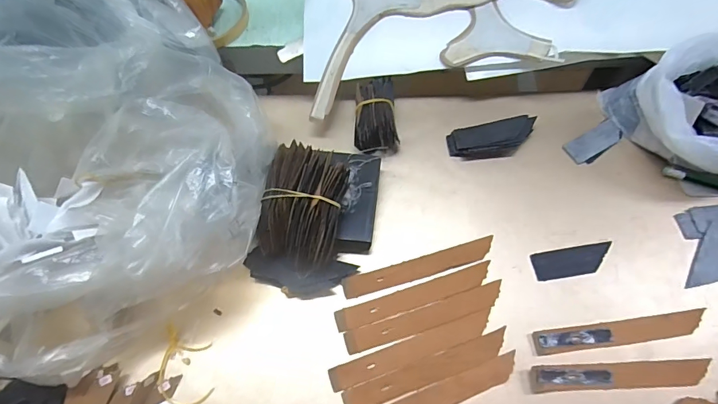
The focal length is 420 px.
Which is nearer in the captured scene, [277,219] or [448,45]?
[277,219]

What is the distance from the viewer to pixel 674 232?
0.347 m

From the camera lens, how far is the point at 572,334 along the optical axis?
1.024 ft

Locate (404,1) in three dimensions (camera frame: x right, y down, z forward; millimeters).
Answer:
(44, -194, 411)

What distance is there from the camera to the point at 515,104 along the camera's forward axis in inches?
15.69

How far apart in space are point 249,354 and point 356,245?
11.5 cm

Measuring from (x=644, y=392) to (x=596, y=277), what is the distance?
0.083 meters

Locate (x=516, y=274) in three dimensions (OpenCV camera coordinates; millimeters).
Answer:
(124, 57, 333)

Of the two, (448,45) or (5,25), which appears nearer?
(5,25)

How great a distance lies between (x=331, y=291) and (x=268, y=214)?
0.269 ft

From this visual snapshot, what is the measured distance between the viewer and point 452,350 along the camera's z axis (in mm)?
309

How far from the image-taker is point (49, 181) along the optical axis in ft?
1.080

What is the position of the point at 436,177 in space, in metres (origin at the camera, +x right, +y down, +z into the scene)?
(0.068, -0.022, 0.376)

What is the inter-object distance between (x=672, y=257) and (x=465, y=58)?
236 millimetres

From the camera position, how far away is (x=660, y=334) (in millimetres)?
309

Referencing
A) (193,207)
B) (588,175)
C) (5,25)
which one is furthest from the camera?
(588,175)

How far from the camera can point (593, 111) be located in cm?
39.8

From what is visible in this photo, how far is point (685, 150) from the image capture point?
0.326m

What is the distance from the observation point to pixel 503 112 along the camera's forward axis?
1.292 feet

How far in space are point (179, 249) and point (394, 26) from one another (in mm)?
282

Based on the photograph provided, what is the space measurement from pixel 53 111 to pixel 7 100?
2.7cm

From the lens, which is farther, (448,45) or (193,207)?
(448,45)

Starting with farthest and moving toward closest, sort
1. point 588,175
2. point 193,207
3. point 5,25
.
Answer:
point 588,175 → point 5,25 → point 193,207
